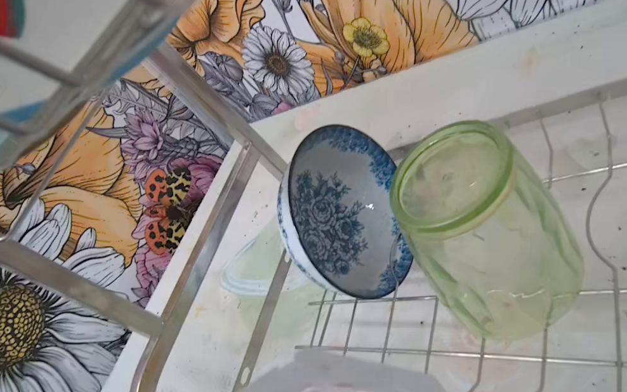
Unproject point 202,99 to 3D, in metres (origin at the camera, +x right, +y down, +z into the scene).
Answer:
(-0.080, -0.063, 0.328)

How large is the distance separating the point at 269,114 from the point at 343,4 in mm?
293

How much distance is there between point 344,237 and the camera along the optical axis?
0.341 metres

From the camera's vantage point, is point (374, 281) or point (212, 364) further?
point (212, 364)

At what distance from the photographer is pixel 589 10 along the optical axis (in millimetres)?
411

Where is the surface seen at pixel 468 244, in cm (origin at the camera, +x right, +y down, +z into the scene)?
(7.0, 2.1, 18.5)

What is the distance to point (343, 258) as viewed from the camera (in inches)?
13.04

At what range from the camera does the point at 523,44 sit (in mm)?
443

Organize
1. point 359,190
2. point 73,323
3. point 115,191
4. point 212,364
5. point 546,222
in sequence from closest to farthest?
point 546,222, point 359,190, point 212,364, point 73,323, point 115,191

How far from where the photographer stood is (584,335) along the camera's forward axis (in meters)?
0.248

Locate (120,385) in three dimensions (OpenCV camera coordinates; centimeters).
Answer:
(-26.2, 24.5, 58.0)

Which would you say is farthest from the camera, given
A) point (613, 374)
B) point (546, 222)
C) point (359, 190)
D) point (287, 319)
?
point (287, 319)

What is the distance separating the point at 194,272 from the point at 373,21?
0.408m

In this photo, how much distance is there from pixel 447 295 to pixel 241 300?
1.104 ft

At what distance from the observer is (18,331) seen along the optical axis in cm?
60.9

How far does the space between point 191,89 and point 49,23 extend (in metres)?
0.200

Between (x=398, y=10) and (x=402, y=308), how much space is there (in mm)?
356

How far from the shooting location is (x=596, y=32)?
1.278ft

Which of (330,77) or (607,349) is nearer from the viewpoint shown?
(607,349)

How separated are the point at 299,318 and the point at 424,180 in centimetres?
25.8

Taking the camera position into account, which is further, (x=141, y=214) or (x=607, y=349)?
(x=141, y=214)

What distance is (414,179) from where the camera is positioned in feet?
0.706

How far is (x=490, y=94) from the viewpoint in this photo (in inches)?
16.94
